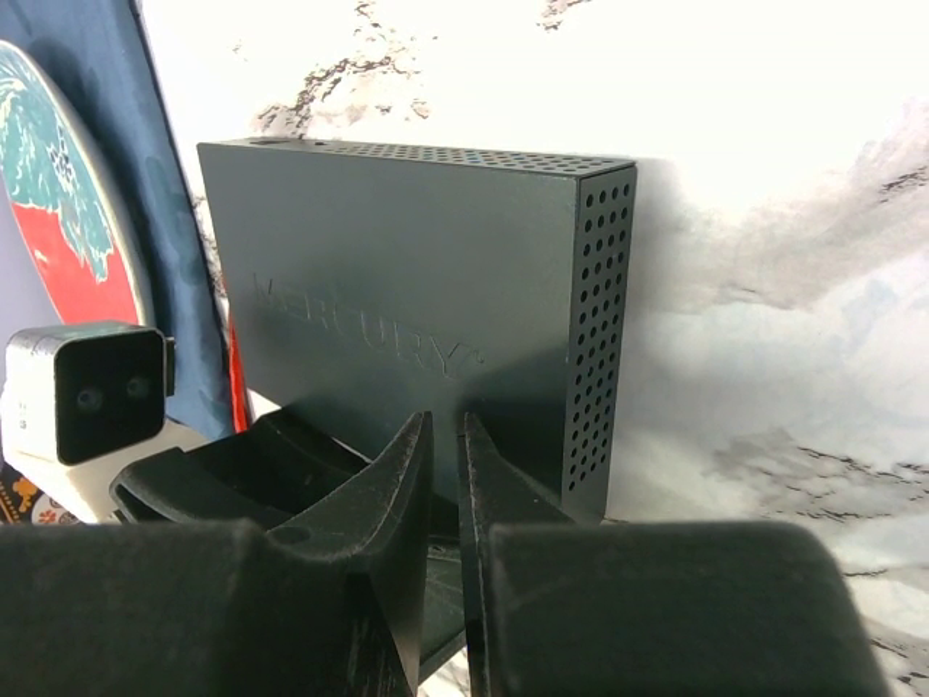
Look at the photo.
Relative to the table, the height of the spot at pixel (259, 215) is 2.6cm.
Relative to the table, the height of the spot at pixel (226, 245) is 2.6cm.
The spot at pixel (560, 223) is 2.5cm above the table.
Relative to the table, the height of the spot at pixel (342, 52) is 0.0cm.
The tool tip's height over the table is 3.2cm.
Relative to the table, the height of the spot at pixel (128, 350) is 6.6cm.
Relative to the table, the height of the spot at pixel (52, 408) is 9.4cm.
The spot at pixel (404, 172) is 2.6cm above the table.
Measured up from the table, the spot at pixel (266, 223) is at 2.6cm.
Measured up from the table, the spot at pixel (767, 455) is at 0.0cm.
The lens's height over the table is 12.2cm.
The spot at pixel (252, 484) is 5.4cm above the table.
